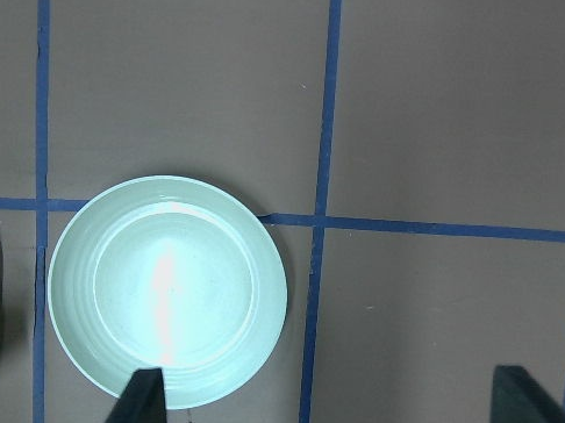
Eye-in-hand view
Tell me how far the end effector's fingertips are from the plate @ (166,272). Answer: 333 mm
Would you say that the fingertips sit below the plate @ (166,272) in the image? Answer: yes
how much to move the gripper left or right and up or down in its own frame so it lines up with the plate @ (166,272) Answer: left 123 mm, down 48 mm
